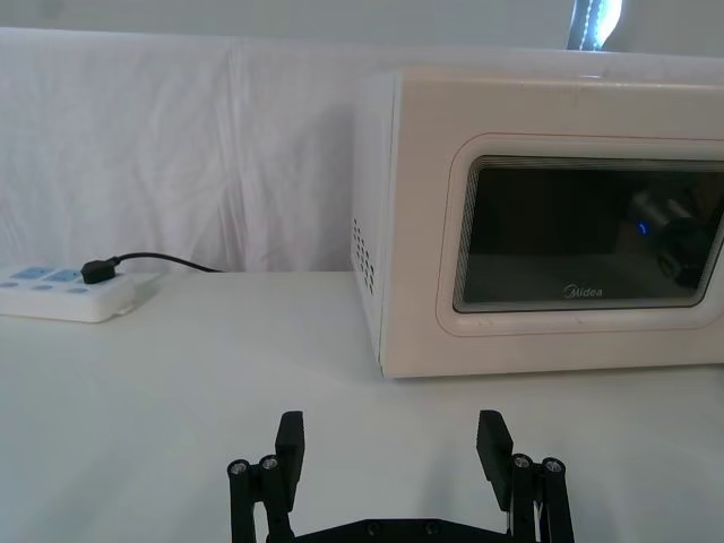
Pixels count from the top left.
[request] Where along the depth axis is pixel (550, 321), counting from the camera? Measure in inches. Answer in a sentence.
[reply] In this image, the depth of pixel (550, 321) is roughly 15.2 inches.
[request] Hey, which is nearer the camera, pixel (358, 166) or the white power strip seen at (62, 292)? Answer in a sentence.
[reply] When pixel (358, 166) and the white power strip seen at (62, 292) are compared by distance to the camera, the closer is the white power strip seen at (62, 292).
[request] Say whether pixel (398, 432) sits closer to the lens than pixel (285, 71) does. (Y/N)
[reply] Y.
[request] What's the distance from my viewpoint to pixel (423, 439)? Measure in inches. Answer in a sentence.
[reply] Pixel (423, 439) has a depth from the camera of 13.0 inches.
[request] Camera distance of pixel (671, 401)? Measure in inches. Answer in a sentence.
[reply] Pixel (671, 401) appears at a camera distance of 15.0 inches.
[request] Compute the depth of pixel (438, 436) in camera coordinates. Measure in inches. Answer in a sentence.
[reply] The distance from the camera to pixel (438, 436) is 13.2 inches.
[request] Based on this photo, what's the distance between the white power strip seen at (62, 292) and pixel (423, 439)? Measure in inches. Answer in a sentence.
[reply] The actual distance between the white power strip seen at (62, 292) and pixel (423, 439) is close to 16.0 inches.
